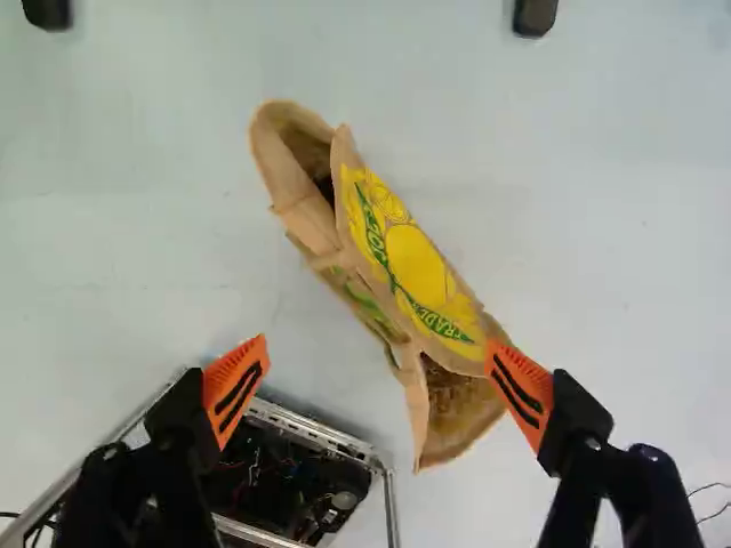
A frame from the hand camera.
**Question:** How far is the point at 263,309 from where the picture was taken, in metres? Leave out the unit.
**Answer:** 0.631

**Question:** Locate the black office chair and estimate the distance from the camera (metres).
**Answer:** not found

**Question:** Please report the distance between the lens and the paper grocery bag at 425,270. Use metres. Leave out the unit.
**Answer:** 0.517

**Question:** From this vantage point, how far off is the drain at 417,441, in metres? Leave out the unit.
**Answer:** not found

